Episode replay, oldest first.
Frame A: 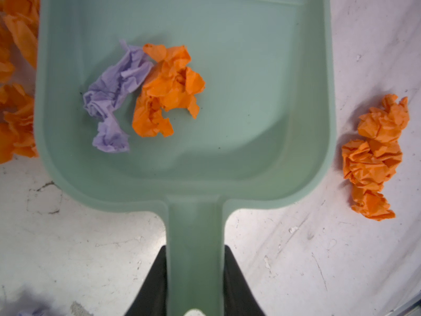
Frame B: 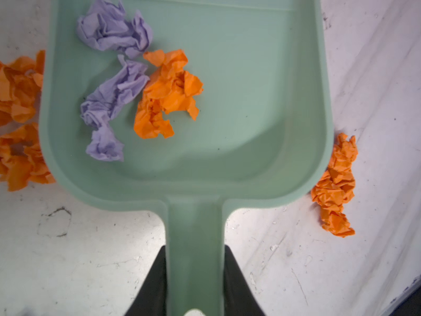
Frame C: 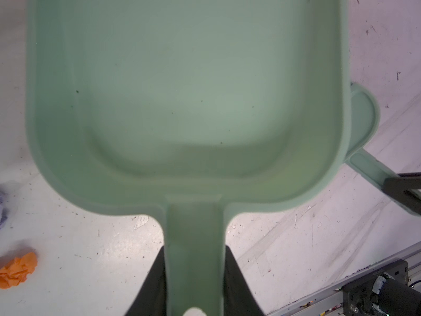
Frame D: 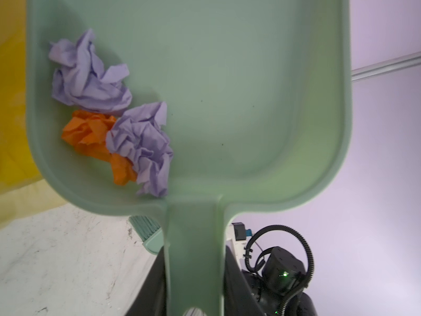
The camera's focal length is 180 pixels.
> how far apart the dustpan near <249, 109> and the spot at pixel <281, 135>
0.9 in
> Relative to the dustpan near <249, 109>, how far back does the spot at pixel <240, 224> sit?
11.9 in
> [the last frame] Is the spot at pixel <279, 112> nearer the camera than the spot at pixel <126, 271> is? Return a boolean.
True
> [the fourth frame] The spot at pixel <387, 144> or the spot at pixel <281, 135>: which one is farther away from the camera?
The spot at pixel <387, 144>
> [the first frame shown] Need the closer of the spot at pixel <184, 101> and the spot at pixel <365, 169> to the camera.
The spot at pixel <184, 101>
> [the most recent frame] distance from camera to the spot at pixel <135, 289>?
17.7 in
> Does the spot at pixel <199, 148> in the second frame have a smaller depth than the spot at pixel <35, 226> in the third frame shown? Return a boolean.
True
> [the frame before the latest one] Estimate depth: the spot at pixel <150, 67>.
3.7 in
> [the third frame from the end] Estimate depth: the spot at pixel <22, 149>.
4.1 in
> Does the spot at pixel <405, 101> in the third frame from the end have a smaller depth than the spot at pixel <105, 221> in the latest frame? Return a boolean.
True
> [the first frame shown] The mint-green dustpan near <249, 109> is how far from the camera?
4.5 in
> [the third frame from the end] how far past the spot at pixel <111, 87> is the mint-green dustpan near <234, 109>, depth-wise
0.8 in
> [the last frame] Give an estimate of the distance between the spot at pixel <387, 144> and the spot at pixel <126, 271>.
35.6 in
